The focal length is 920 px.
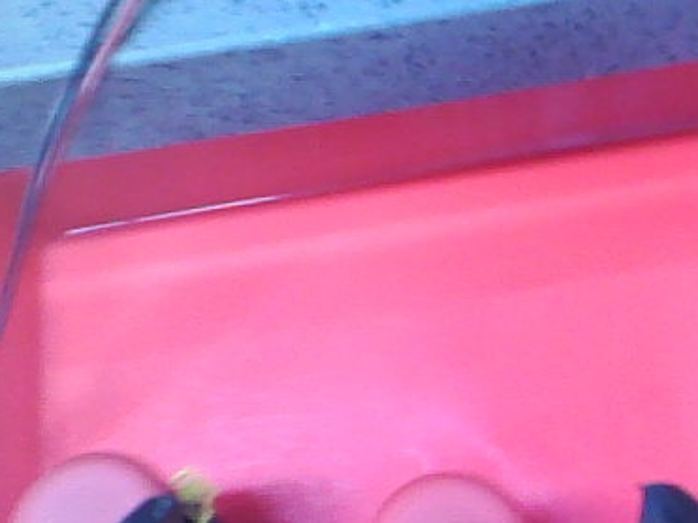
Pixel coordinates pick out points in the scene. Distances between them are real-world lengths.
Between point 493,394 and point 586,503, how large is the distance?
0.044 meters

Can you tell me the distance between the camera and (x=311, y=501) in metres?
0.283

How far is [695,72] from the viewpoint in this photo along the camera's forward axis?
0.974 feet

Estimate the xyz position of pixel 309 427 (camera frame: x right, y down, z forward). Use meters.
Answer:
(-0.013, 0.053, 0.294)

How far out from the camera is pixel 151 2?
0.253m

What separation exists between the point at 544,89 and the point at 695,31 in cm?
5.0

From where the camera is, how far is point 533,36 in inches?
10.07

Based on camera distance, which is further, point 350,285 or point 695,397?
point 350,285

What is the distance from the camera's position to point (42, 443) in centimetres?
29.9

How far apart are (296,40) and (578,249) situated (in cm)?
12.5

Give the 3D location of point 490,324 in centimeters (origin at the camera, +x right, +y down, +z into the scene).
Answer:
(4.7, 2.1, 30.3)

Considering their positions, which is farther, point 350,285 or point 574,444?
point 350,285

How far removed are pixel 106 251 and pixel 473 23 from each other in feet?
0.509

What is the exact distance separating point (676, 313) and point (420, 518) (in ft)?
0.451

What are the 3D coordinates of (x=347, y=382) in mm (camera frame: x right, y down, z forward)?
(-1, 39, 299)

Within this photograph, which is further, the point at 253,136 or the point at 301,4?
the point at 253,136

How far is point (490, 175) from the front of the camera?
327mm

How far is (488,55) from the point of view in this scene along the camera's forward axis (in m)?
0.260

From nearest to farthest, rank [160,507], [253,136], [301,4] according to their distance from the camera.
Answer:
[160,507] < [301,4] < [253,136]

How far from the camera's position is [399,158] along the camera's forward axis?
1.042 feet

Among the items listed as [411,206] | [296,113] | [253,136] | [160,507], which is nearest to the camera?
[160,507]

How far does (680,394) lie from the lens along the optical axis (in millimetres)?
286

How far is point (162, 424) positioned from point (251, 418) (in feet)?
0.093
